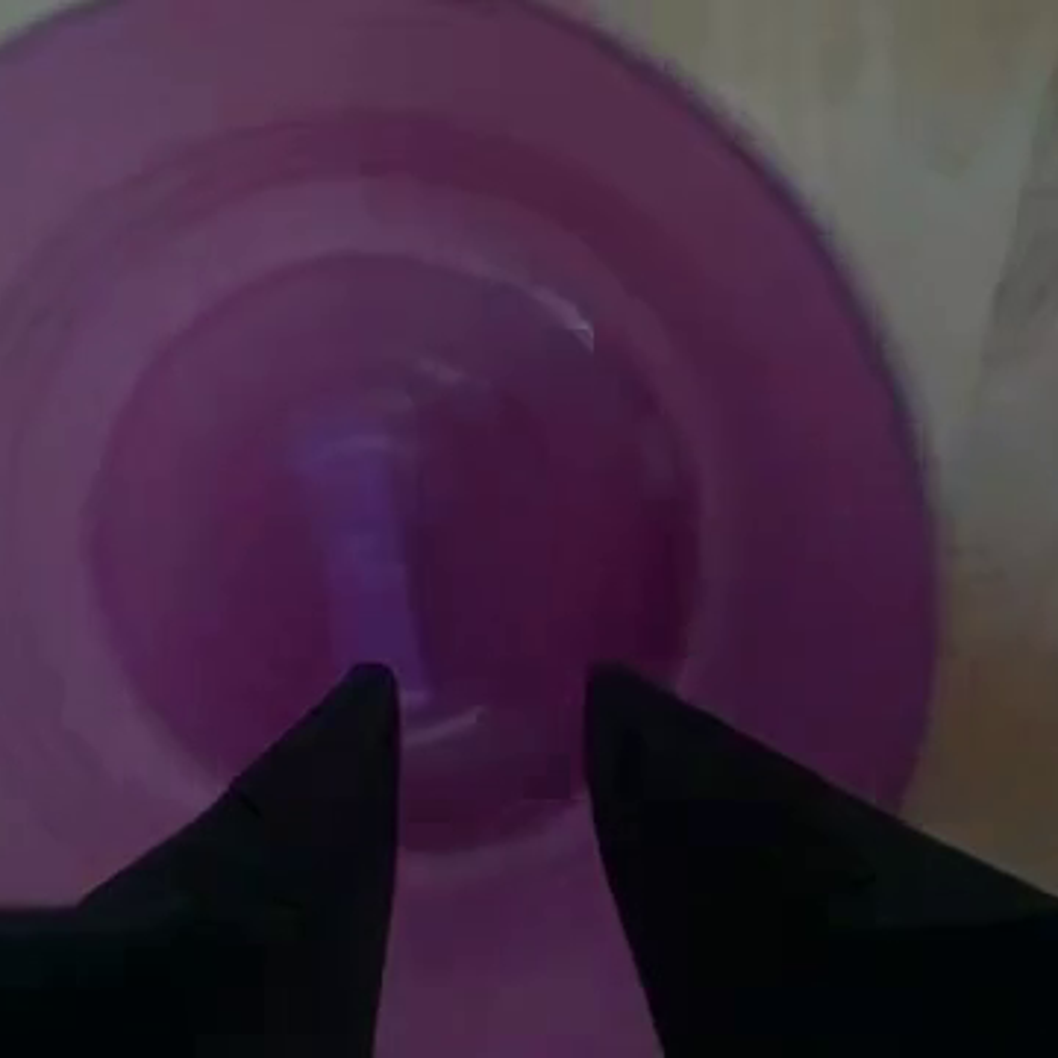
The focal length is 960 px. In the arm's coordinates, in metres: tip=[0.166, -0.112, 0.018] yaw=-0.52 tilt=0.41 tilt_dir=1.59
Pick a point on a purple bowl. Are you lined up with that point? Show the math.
Purple bowl: pixel (345, 442)
Going straight down, the gripper lands at: (525, 675)
Error right in the image ≈ -0.026 m
Error up in the image ≈ 0.033 m
Image right, in the arm's axes = (cos(yaw), sin(yaw)) = (cos(-0.52), sin(-0.52)) = (0.868, -0.497)
Image up, in the arm's axes = (-sin(yaw), cos(yaw)) = (0.497, 0.868)
Move = error right · image right + error up · image up = -0.026 · (0.868, -0.497) + 0.033 · (0.497, 0.868) = (-0.006, 0.042) m
Target = tip + move = (0.166, -0.112) + (-0.006, 0.042) = (0.160, -0.070) m
Length of the move = √((-0.006)² + 0.042²) = 0.042 m
Lined up (within 0.02 m)? 0.042 ≥ 0.02, so no
